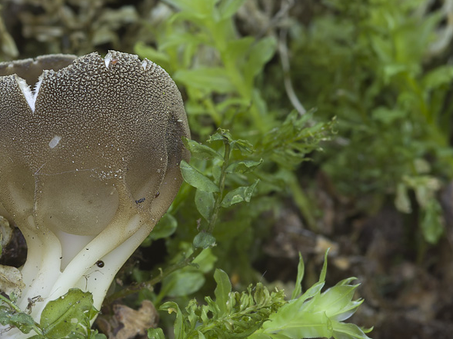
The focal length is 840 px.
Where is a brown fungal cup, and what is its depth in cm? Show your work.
Position in the image: (75, 159)
Endpoints: (64, 55), (96, 304)
Size in pixels = sqrt((96 - 64)^2 + (304 - 55)^2) = 251 px
Physical size ≈ 3.3 cm
Depth = focal length * physical size / size in pixels = 840 * 3.3 / 251 = 11.0 cm
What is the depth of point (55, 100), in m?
0.108
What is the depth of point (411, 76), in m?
0.161
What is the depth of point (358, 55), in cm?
16.3
